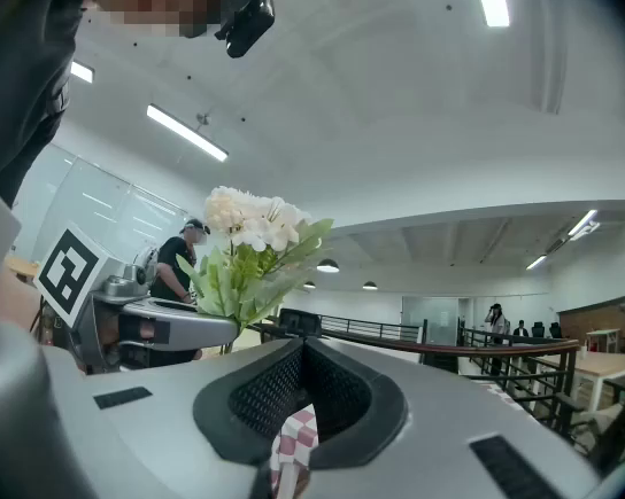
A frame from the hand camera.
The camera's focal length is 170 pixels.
In terms of distance to the camera, between pixel (262, 286) and pixel (295, 133) the larger belongs to pixel (295, 133).
The distance between the lens and pixel (264, 180) is 259 cm.
The distance from the camera to pixel (178, 225) is 262 cm.
In camera coordinates, pixel (177, 228) has a depth of 260 cm.
From the viewpoint of this photo, pixel (263, 145) is 242 cm away.
A string stretched from pixel (178, 225) to pixel (166, 156) would measure 133 cm.
From pixel (263, 145) to pixel (262, 286) it is 290 cm.
